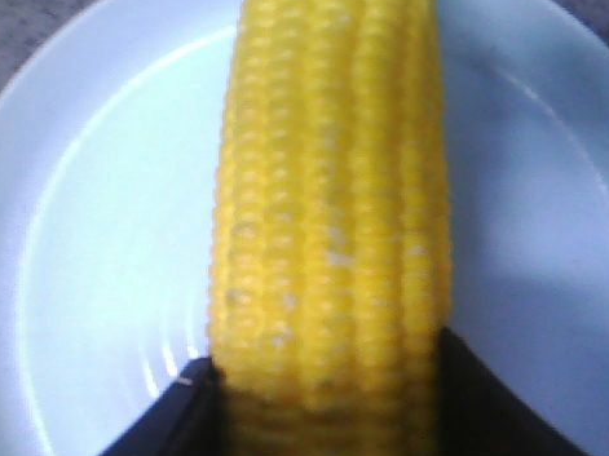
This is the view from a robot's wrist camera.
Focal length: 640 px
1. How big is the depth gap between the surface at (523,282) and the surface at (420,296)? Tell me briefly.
4 centimetres farther.
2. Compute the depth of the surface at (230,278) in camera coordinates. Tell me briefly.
Estimated at 11 centimetres.
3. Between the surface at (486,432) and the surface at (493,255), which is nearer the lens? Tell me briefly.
Should be the surface at (486,432).
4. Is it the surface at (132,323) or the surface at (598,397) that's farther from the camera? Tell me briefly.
Farther: the surface at (132,323)
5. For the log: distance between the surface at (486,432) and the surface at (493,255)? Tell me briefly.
Roughly 6 centimetres.
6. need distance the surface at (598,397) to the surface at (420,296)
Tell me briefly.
Around 6 centimetres, point to point.
